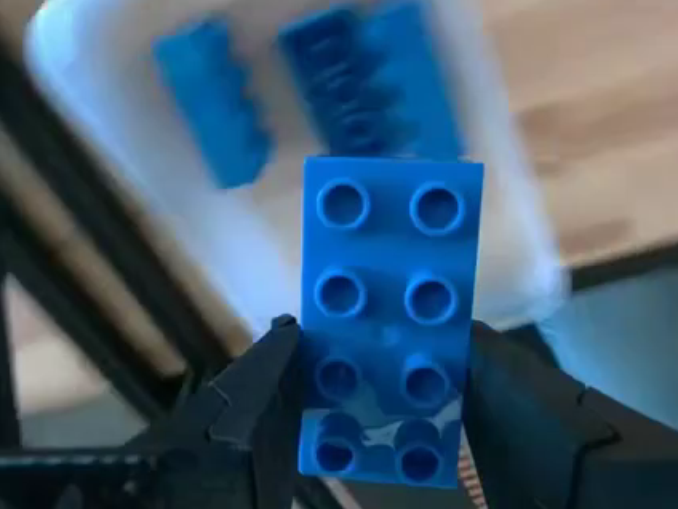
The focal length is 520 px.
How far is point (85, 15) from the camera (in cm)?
15.8
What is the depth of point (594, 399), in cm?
7.0
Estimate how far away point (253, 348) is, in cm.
8.9
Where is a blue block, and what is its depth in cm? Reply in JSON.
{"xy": [390, 207], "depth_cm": 9.0}
